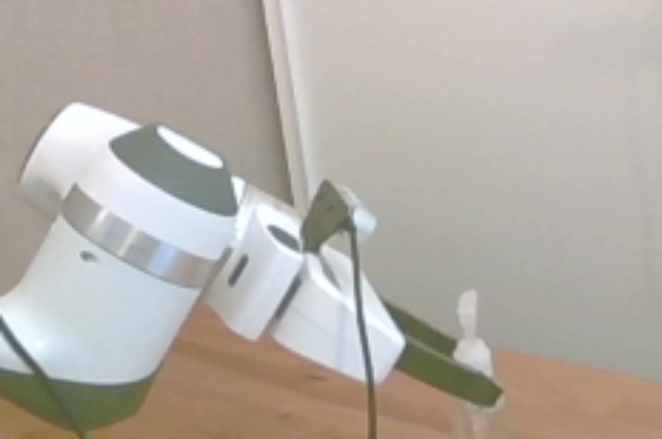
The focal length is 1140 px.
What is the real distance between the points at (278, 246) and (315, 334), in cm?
5.9
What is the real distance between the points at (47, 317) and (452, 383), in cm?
28.5
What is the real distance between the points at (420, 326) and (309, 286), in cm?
16.3
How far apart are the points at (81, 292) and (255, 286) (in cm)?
11.4
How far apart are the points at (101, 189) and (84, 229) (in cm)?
2.4
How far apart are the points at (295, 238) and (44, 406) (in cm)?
19.1
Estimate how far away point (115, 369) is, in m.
0.64
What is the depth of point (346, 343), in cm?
69.7
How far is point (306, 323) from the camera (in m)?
0.70
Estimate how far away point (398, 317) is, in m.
0.83
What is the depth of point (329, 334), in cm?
69.6
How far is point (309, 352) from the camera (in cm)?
69.7
